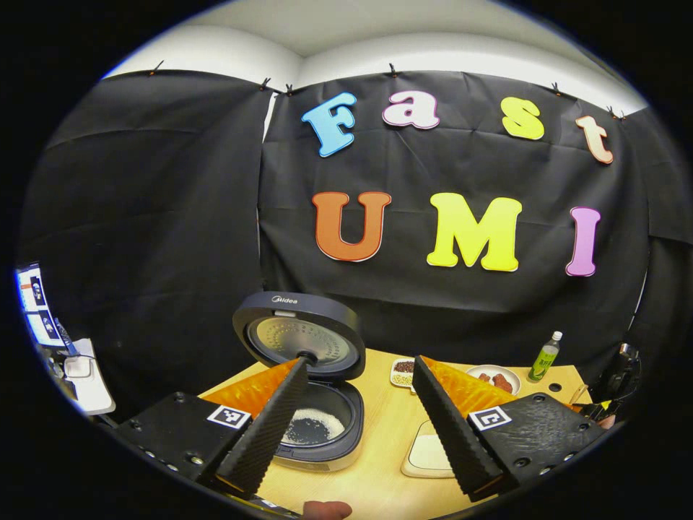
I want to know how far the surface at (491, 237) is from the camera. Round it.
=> 0.68 m
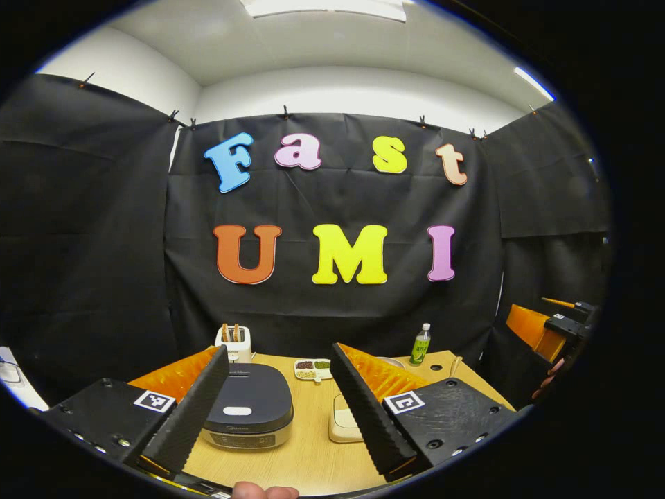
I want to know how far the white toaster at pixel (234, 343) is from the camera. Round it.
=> 0.58 m
